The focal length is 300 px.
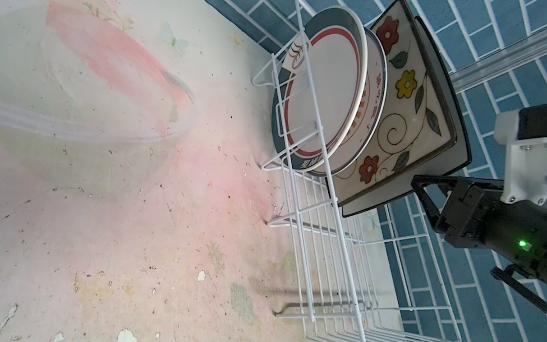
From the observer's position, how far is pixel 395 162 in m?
0.431

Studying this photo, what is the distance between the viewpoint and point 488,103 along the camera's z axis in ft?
2.468

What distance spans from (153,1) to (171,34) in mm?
43

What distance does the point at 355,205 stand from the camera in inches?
19.87

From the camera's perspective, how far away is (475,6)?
618 millimetres

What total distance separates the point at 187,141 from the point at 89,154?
0.122m

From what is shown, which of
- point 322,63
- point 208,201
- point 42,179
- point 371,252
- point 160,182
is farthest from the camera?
point 371,252

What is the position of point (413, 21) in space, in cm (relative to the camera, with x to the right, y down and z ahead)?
(16.2, -16.9, 41.9)

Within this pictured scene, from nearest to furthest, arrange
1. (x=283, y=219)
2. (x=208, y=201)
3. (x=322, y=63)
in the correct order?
(x=208, y=201), (x=322, y=63), (x=283, y=219)

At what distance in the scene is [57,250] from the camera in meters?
0.205

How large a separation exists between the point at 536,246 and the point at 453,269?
0.452 metres

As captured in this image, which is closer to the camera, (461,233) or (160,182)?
(160,182)

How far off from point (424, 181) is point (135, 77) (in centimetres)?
35.9

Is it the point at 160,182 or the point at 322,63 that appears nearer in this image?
the point at 160,182

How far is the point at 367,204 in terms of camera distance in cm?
49.0

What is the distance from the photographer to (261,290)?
37.6 centimetres

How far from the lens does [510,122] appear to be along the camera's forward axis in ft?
1.153

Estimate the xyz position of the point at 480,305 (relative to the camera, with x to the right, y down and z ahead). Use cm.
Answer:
(39.1, 24.7, 68.5)

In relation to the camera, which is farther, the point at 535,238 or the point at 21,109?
the point at 535,238

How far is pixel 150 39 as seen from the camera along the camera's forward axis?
35.0 centimetres

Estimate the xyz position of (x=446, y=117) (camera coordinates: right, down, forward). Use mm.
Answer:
(180, -54, 379)

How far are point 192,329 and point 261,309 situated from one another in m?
0.105

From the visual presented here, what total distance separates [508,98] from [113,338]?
82.4cm
